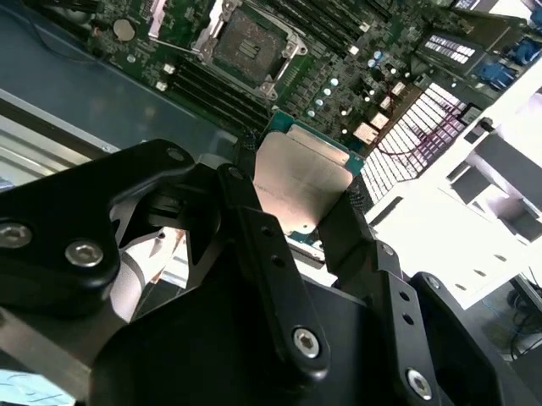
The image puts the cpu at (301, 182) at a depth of 5.7 inches.
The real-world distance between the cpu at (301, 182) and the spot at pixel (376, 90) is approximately 10.2 inches.
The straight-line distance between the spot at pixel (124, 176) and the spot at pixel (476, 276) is 24.0 inches.
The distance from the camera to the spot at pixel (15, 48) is 11.5 inches.
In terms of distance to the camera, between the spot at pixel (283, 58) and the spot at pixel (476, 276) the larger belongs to the spot at pixel (476, 276).
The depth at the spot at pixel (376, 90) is 14.1 inches.
